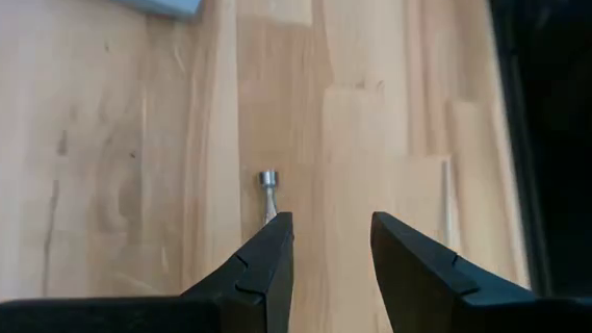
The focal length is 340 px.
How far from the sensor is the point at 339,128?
187 mm

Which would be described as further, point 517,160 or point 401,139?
point 517,160

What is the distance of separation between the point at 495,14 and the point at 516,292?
254mm

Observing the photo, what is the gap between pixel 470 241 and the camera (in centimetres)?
20.3

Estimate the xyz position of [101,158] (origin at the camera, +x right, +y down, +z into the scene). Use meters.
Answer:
(-0.084, -0.003, 0.147)

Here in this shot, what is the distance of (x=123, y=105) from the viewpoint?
0.15 m

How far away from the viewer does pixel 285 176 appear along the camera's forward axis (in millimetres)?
172

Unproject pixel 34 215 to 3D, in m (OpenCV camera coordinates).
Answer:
(-0.104, 0.020, 0.135)

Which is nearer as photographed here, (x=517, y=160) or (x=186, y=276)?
(x=186, y=276)

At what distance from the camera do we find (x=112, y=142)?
0.15 metres

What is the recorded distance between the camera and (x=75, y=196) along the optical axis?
0.14 m

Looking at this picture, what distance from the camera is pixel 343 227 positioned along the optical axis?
17.7 centimetres

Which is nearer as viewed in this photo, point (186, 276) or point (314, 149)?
point (186, 276)

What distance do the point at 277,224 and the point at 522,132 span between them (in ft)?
0.72

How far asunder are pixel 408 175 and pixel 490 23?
14.2cm

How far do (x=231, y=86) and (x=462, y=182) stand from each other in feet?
0.49

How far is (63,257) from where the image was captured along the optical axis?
136mm
